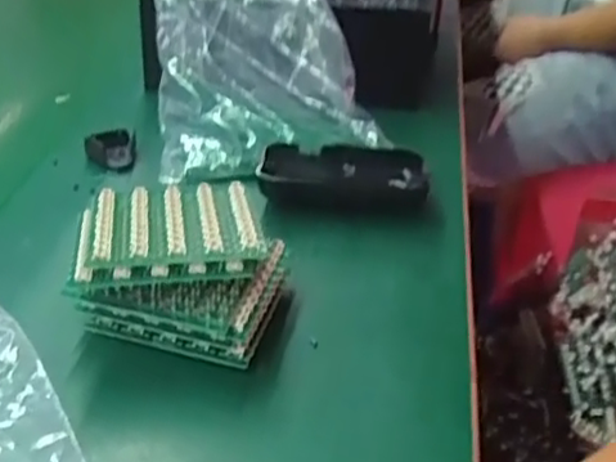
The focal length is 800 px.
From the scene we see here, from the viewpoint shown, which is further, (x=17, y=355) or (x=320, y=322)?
(x=320, y=322)

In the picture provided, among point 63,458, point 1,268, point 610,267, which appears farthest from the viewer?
point 610,267

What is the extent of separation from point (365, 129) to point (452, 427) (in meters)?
0.243

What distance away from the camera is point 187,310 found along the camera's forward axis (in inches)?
15.51

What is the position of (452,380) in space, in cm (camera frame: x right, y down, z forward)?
(7.6, 7.8, 43.0)

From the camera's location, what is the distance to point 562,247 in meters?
1.377

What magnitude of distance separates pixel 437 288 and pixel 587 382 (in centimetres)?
43.6

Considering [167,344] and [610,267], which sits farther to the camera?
[610,267]

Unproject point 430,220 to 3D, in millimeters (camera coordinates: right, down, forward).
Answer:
(78, -7, 518)

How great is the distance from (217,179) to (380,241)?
0.419ft

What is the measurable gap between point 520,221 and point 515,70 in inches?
10.79

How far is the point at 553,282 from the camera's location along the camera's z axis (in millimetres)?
1042

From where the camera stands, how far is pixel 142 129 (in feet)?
1.947

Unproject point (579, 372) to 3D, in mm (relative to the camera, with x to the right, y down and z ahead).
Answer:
(275, 143, 838)

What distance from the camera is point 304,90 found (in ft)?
1.965

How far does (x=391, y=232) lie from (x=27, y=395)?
0.246 m

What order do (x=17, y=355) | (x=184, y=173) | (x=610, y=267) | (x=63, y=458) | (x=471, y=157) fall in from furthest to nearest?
(x=471, y=157)
(x=610, y=267)
(x=184, y=173)
(x=17, y=355)
(x=63, y=458)

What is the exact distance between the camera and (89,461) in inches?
13.95

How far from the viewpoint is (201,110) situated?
59.4 centimetres

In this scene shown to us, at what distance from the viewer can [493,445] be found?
830mm

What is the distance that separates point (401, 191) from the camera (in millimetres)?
534

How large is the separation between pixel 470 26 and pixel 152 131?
0.837 metres
